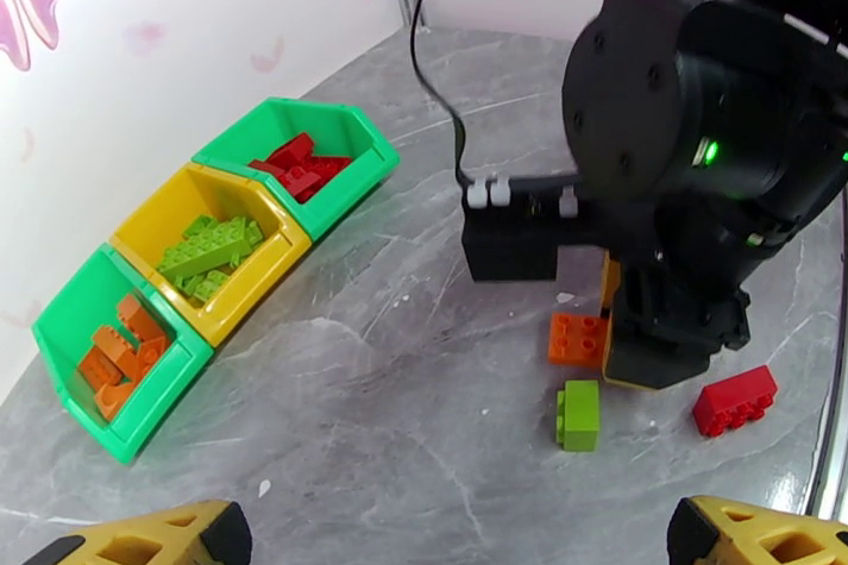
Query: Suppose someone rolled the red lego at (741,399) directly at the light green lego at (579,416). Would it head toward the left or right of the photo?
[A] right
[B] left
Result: [B] left
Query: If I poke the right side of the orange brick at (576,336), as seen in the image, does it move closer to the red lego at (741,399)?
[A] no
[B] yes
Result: [A] no
